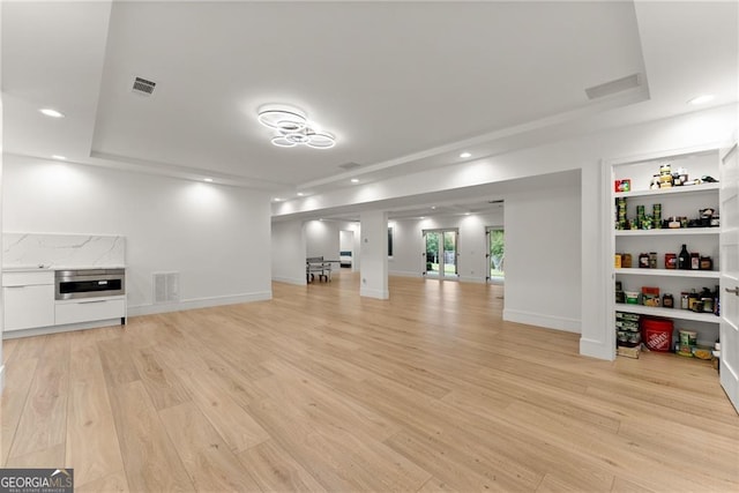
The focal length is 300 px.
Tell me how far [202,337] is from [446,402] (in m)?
3.57

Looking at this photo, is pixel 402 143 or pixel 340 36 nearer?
pixel 340 36

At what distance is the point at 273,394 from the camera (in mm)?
2662

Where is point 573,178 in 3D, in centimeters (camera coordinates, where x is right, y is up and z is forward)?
(291, 97, 428)

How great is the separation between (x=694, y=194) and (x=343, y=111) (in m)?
4.13

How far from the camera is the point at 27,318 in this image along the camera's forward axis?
14.0 ft

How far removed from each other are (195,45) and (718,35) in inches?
142

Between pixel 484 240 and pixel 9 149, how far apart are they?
11628mm

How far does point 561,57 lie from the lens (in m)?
2.37

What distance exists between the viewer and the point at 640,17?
182 centimetres

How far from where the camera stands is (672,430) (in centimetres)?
215

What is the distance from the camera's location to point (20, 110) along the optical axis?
3.07m

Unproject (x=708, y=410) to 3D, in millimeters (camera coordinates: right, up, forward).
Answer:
(2726, -1319, 2408)

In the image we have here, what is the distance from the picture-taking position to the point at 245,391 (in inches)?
106

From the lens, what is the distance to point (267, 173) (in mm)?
6152

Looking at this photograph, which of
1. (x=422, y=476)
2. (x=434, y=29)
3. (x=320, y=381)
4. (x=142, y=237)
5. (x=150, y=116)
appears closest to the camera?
(x=422, y=476)

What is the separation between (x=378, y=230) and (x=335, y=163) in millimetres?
2948

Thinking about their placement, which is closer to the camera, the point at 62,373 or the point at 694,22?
the point at 694,22

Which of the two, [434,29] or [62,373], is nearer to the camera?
[434,29]

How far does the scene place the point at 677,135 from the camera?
320cm

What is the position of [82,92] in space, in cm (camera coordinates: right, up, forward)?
(-261, 140, 272)

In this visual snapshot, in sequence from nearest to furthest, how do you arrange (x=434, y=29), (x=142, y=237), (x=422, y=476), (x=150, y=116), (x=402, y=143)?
(x=422, y=476) < (x=434, y=29) < (x=150, y=116) < (x=402, y=143) < (x=142, y=237)

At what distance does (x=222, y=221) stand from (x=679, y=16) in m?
7.45
